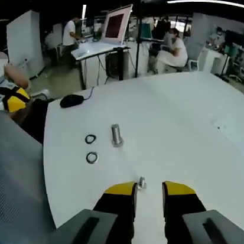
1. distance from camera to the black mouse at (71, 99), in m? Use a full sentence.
Measured from the camera, the black mouse at (71, 99) is 0.499 m away.
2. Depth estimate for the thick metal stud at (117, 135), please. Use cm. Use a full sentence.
The z-distance from the camera to the thick metal stud at (117, 135) is 31.5 cm.
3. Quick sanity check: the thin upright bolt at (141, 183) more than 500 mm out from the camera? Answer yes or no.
no
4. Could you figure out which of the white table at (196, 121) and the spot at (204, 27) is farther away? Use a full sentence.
In this photo, of the white table at (196, 121) and the spot at (204, 27), the more distant one is the spot at (204, 27).
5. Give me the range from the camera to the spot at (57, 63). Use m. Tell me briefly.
The spot at (57, 63) sits 3.510 m from the camera.
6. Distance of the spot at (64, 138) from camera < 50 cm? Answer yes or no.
yes
